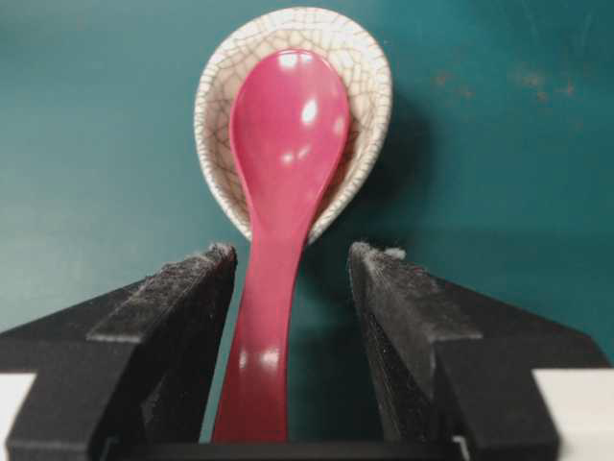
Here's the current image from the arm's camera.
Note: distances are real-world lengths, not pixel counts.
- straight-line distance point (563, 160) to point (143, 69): 0.158 m.
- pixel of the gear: Not in frame.
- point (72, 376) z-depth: 0.086 m.
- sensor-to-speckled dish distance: 0.198 m.
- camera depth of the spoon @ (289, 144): 0.196 m.
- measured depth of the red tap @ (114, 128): Not in the image.
